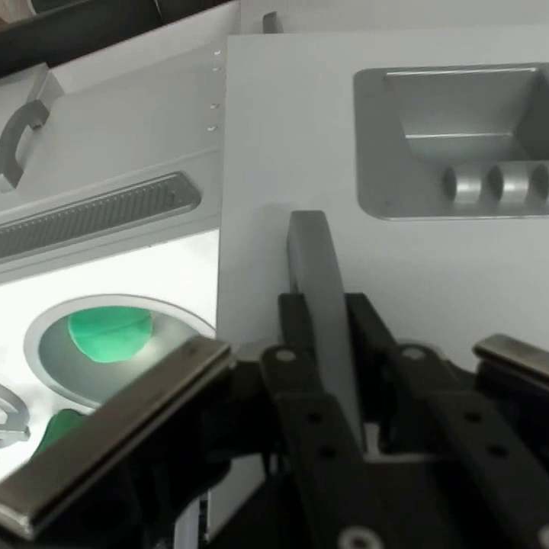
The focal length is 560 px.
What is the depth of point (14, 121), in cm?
50.4
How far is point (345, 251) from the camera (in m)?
0.197
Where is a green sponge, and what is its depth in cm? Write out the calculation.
Position in the image: (108, 329)
Edge pixels: (70, 334), (151, 334)
Size in the image = 151 - 70 = 81 px
Physical size ≈ 6.2 cm
Depth = focal length · physical size / size in the image = 560 · 6.2 / 81 = 42.9 cm
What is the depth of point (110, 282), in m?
0.372
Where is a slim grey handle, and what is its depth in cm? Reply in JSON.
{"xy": [30, 117], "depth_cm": 52.4}
